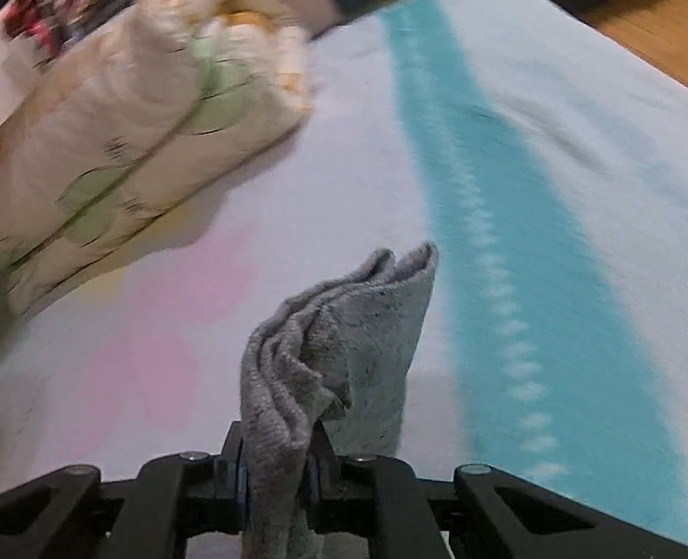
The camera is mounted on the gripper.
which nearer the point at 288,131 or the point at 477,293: the point at 477,293
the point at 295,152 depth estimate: 66.9 cm
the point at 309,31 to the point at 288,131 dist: 43.4 cm
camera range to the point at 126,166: 64.4 cm
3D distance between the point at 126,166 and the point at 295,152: 22.7 cm
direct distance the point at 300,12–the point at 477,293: 87.0 cm
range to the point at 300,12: 100.8 cm
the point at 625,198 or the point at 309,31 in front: the point at 625,198
